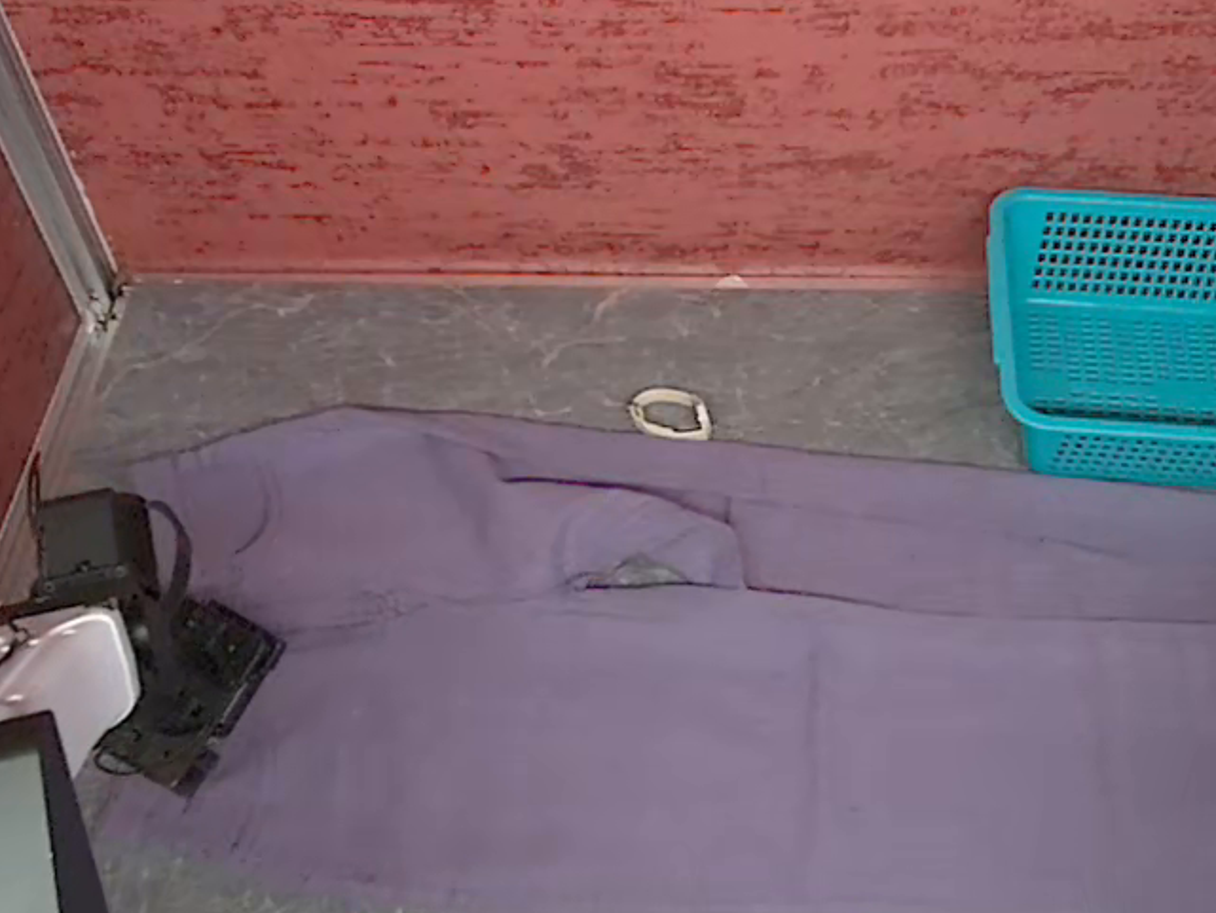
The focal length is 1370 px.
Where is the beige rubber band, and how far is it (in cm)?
(670, 420), 114.7 cm
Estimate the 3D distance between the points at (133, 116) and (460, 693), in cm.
55.7
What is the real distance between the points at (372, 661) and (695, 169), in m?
0.484
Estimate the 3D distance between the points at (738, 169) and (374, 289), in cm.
34.6
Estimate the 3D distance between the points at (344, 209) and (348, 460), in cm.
25.0
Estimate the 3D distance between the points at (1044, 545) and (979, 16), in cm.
40.9
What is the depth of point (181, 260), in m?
1.265
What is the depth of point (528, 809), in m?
0.934
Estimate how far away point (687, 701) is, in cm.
102.3
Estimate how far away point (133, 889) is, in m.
0.885
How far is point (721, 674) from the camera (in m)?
0.987
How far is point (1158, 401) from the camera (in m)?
1.155
